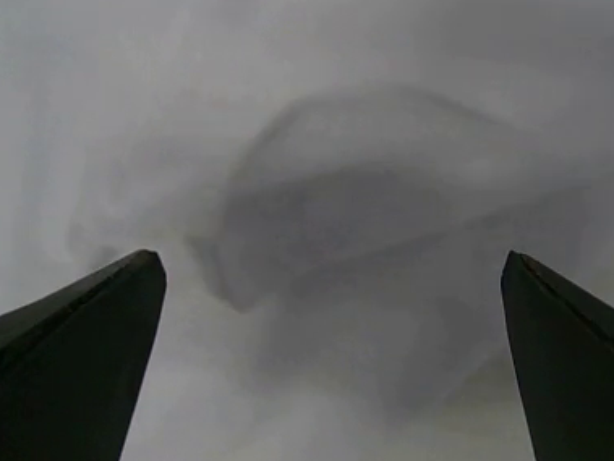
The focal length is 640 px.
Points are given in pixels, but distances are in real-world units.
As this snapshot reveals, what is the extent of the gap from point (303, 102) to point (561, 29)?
0.072 meters

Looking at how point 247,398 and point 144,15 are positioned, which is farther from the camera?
point 247,398

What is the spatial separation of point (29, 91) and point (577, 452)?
0.603ft

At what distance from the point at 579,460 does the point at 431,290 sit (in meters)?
0.096

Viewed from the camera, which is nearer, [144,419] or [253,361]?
[253,361]

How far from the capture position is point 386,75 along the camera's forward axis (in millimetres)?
171

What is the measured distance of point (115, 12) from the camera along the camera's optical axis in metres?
0.185

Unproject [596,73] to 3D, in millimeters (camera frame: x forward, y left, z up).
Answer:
(157, -75, 41)

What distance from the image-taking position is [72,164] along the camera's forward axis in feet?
0.689

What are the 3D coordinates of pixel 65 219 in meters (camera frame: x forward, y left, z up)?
(0.219, 0.081, 0.004)

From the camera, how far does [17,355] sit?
0.092m

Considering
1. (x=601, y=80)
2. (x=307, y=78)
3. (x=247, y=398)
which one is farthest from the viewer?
(x=247, y=398)

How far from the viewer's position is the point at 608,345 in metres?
0.089

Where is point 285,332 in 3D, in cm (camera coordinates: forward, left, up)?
(21.5, 0.7, -3.4)

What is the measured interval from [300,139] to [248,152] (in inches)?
0.67

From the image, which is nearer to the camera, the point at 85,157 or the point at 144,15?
the point at 144,15

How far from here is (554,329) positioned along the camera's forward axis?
112mm

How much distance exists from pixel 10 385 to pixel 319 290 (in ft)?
0.405

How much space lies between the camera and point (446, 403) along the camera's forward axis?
21.0 cm

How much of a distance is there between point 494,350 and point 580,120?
0.077 metres

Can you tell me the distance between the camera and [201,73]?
0.185 meters

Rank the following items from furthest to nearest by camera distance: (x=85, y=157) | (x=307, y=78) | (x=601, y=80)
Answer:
(x=85, y=157), (x=307, y=78), (x=601, y=80)

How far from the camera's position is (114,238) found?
218 mm
